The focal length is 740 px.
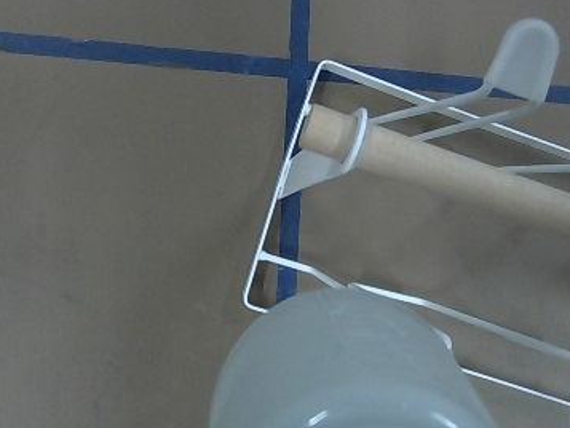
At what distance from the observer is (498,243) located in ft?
1.29

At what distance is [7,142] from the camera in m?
0.37

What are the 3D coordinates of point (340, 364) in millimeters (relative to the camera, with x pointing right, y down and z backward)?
(11, 29, -140)

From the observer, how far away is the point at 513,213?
22.0 centimetres

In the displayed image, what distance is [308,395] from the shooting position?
0.427ft

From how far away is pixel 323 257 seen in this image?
383 mm

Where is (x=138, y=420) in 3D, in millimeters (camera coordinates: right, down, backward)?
(-74, 104, -370)

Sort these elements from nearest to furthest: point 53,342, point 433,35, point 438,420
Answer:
1. point 438,420
2. point 53,342
3. point 433,35

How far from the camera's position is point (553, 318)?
0.40m

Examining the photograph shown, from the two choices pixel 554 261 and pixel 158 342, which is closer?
pixel 158 342

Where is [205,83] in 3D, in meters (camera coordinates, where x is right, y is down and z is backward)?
(-0.040, -0.066, -0.380)

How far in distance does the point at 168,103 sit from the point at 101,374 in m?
0.14

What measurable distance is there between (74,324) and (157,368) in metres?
0.05

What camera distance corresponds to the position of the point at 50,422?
36.5cm

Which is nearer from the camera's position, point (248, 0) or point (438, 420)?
point (438, 420)

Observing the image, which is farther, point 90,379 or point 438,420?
point 90,379

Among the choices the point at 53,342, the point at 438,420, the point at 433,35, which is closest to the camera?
the point at 438,420

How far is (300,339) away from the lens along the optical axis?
16.1 cm

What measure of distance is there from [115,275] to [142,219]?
31 millimetres

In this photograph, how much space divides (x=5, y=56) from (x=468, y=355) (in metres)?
0.28

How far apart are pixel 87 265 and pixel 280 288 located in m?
0.10

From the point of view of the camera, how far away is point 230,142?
1.249 feet

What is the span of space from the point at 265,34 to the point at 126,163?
0.10m
